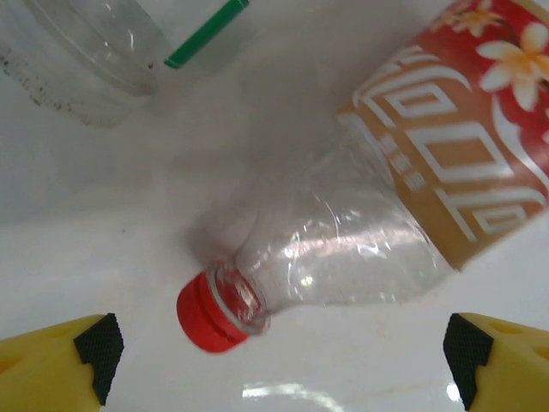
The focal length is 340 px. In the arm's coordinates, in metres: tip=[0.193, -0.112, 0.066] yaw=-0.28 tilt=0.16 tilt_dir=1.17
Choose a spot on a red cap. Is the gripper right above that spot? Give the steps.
Red cap: pixel (208, 315)
Where the gripper would land: (277, 253)
Offset right in the picture ≈ -0.025 m
Offset up in the picture ≈ -0.008 m
Picture right, in the arm's axes = (cos(yaw), sin(yaw)) = (cos(-0.28), sin(-0.28)) = (0.961, -0.276)
Picture up, in the arm's axes = (-sin(yaw), cos(yaw)) = (0.276, 0.961)
Move = offset right · picture right + offset up · picture up = -0.025 · (0.961, -0.276) + (-0.008) · (0.276, 0.961) = (-0.026, -0.001) m
Target = tip + move = (0.193, -0.112) + (-0.026, -0.001) = (0.167, -0.113) m
Length of the move = √((-0.026)² + (-0.001)²) = 0.026 m
Lined up (within 0.02 m)? 0.026 ≥ 0.02, so no
